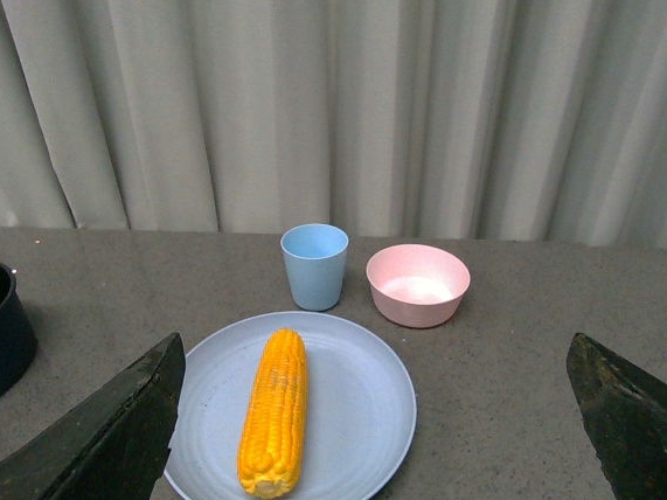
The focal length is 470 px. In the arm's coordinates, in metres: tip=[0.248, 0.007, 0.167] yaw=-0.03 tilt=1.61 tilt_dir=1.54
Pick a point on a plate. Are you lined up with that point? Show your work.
Plate: at (358, 411)
Spot straight below the gripper: below the image
Gap right in the image ≈ 0.011 m
Gap up in the image ≈ 0.223 m
Image right, in the arm's axes = (cos(yaw), sin(yaw)) = (cos(-0.03), sin(-0.03)) = (1.000, -0.030)
Image up, in the arm's axes = (-sin(yaw), cos(yaw)) = (0.030, 1.000)
Move = gap right × image right + gap up × image up = 0.011 × (1.000, -0.030) + 0.223 × (0.030, 1.000) = (0.018, 0.223) m
New position = tip + move = (0.248, 0.007) + (0.018, 0.223) = (0.266, 0.230) m
Distance to move = √(0.018² + 0.223²) = 0.224 m
Lined up (within 0.02 m)? 0.224 ≥ 0.02, so no
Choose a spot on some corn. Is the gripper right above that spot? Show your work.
Corn: at (276, 411)
Spot straight below the gripper: below the image
Gap right in the image ≈ -0.055 m
Gap up in the image ≈ 0.182 m
Image right, in the arm's axes = (cos(yaw), sin(yaw)) = (cos(-0.03), sin(-0.03)) = (1.000, -0.030)
Image up, in the arm's axes = (-sin(yaw), cos(yaw)) = (0.030, 1.000)
Move = gap right × image right + gap up × image up = -0.055 × (1.000, -0.030) + 0.182 × (0.030, 1.000) = (-0.050, 0.184) m
New position = tip + move = (0.248, 0.007) + (-0.050, 0.184) = (0.198, 0.191) m
Distance to move = √((-0.050)² + 0.184²) = 0.191 m
Lined up (within 0.02 m)? 0.191 ≥ 0.02, so no
